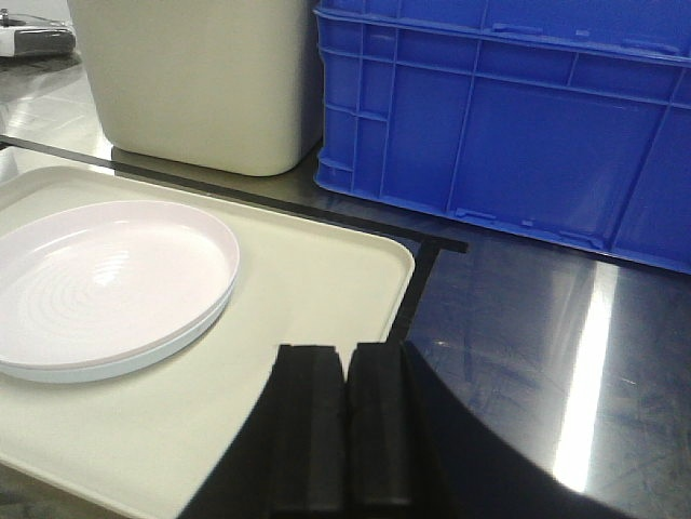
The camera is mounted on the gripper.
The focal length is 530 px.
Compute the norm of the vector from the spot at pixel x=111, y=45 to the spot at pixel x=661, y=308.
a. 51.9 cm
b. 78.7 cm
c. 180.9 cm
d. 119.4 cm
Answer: a. 51.9 cm
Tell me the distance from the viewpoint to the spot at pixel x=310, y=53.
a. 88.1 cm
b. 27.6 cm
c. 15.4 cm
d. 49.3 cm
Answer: d. 49.3 cm
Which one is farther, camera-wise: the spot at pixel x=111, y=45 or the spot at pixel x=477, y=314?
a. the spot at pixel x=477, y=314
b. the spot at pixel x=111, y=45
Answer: b. the spot at pixel x=111, y=45
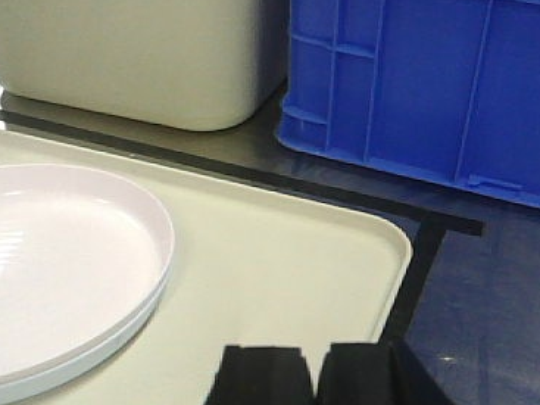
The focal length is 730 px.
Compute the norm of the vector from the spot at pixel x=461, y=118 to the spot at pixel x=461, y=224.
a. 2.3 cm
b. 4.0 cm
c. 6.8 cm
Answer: c. 6.8 cm
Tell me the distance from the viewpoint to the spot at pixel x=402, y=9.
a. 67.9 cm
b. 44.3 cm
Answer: b. 44.3 cm
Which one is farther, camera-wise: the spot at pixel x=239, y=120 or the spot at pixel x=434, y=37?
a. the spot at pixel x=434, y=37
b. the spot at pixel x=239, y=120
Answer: b. the spot at pixel x=239, y=120
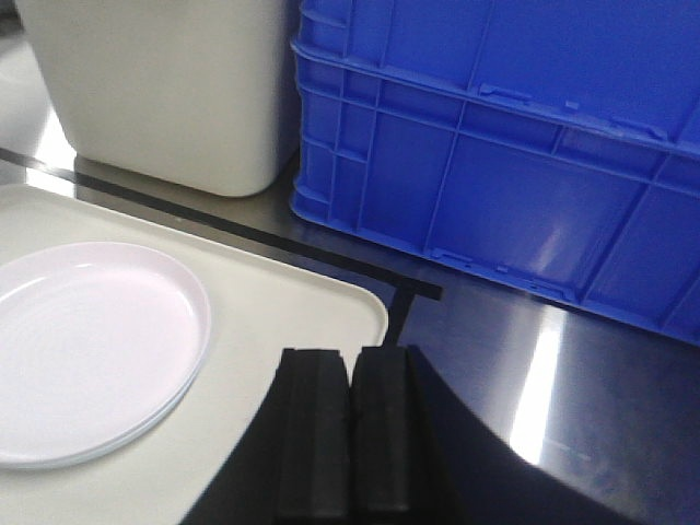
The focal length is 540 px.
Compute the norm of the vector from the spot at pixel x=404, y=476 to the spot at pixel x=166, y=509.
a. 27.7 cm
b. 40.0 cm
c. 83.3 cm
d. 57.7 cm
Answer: a. 27.7 cm
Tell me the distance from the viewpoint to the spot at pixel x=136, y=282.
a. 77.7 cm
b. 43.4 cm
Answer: b. 43.4 cm
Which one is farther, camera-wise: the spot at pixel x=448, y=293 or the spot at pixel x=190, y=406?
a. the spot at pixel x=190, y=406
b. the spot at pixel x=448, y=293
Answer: b. the spot at pixel x=448, y=293
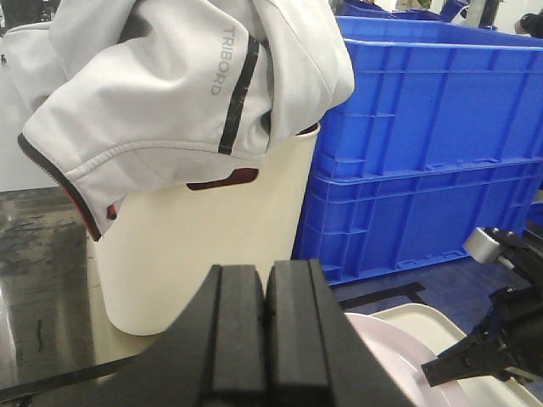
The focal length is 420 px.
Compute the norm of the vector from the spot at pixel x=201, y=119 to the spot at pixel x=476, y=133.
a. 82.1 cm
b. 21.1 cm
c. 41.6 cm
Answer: c. 41.6 cm
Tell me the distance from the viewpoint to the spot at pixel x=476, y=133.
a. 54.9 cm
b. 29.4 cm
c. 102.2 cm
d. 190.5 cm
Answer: a. 54.9 cm
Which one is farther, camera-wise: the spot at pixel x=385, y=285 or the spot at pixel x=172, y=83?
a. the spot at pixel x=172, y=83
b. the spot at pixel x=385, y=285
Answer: b. the spot at pixel x=385, y=285
